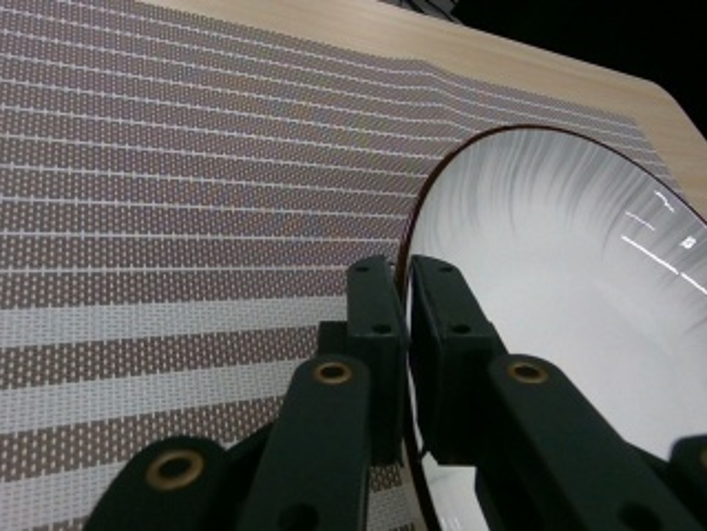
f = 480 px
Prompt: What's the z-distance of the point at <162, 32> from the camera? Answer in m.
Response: Approx. 0.216 m

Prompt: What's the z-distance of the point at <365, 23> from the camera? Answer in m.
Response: Approx. 0.292 m

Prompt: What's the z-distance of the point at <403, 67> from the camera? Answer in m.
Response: Approx. 0.285 m

